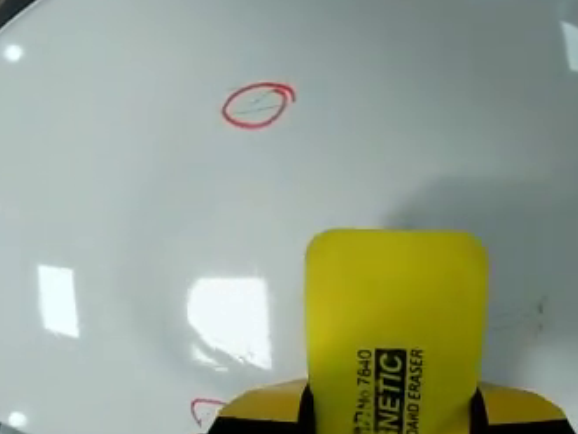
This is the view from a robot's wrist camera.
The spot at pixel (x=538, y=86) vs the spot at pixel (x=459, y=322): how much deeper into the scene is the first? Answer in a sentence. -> I'd say 0.049m.
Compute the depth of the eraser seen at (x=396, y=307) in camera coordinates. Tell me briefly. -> Maybe 0.084m.
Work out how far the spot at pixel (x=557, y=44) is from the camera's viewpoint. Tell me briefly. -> Close to 0.125m.
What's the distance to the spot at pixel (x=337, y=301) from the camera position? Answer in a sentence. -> The spot at pixel (x=337, y=301) sits about 0.088m away.
